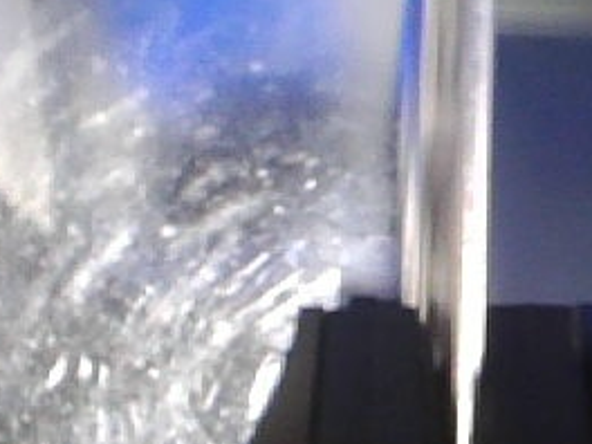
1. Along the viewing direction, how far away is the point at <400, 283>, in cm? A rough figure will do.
about 17 cm
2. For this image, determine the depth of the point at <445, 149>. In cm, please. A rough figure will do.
about 15 cm
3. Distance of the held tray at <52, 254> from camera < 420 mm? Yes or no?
yes
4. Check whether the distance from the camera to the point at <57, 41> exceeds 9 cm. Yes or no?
yes
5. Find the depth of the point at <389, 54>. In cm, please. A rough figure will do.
about 17 cm
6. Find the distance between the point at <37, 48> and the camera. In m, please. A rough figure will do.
about 0.19 m
